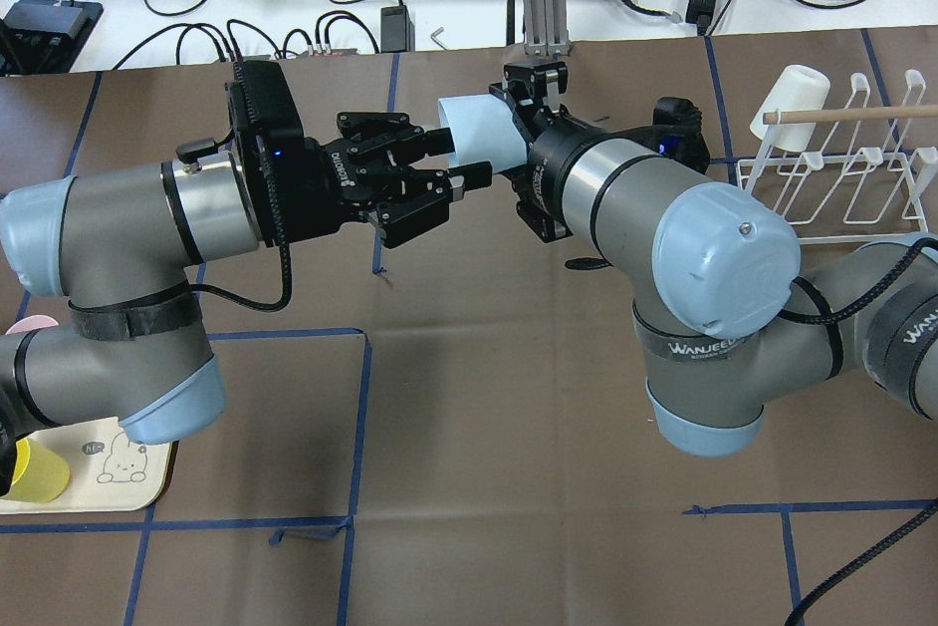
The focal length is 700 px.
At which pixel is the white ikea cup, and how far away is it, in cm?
(799, 88), 81.9 cm
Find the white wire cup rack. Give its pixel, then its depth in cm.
(867, 174), 94.9 cm
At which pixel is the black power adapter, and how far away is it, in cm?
(396, 28), 120.9 cm
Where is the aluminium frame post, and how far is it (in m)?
(546, 33), 1.034 m
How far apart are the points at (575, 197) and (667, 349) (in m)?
0.115
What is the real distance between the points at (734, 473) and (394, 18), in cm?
95.2
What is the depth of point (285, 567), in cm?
77.6
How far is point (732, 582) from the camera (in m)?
0.747
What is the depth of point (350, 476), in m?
0.821
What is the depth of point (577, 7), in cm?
121.8
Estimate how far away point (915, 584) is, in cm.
74.0
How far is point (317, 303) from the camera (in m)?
0.915
